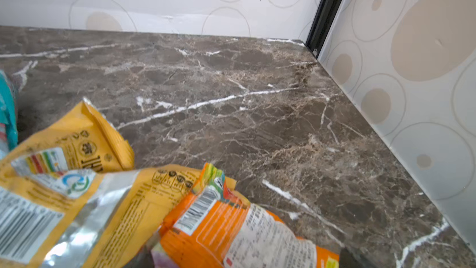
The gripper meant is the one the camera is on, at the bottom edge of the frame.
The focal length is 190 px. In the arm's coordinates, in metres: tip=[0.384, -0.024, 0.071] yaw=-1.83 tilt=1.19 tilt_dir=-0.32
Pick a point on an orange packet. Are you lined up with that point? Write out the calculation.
Orange packet: pixel (241, 246)
Going straight down, the gripper lands at: (244, 267)
Gap right in the picture ≈ -0.002 m
Gap up in the picture ≈ 0.010 m
Picture right, in the arm's axes = (cos(yaw), sin(yaw)) = (cos(-1.83), sin(-1.83)) = (-0.256, -0.967)
Picture up, in the arm's axes = (-sin(yaw), cos(yaw)) = (0.967, -0.256)
Move = gap right × picture right + gap up × picture up = -0.002 × (-0.256, -0.967) + 0.010 × (0.967, -0.256) = (0.010, -0.001) m
Target = tip + move = (0.384, -0.024) + (0.010, -0.001) = (0.394, -0.025) m
Length of the move = √(0.010² + (-0.001)²) = 0.010 m
Lined up (within 0.02 m)? 0.010 < 0.02, so yes
